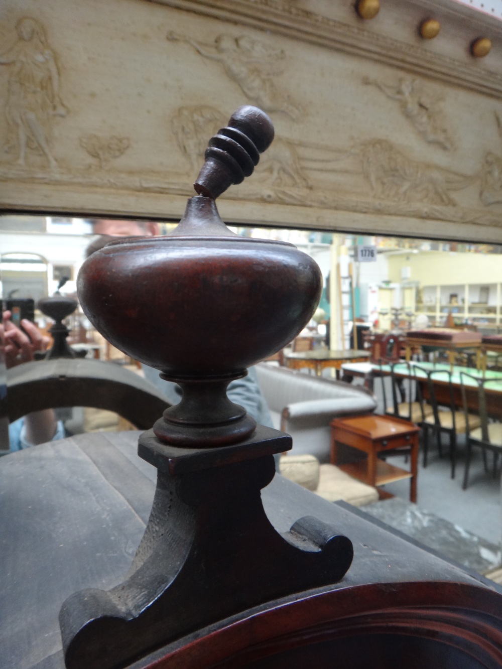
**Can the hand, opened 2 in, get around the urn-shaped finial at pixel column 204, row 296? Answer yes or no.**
No

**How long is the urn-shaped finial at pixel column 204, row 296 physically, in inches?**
6.7 in

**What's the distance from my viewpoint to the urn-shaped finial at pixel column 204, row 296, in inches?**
10.4 in

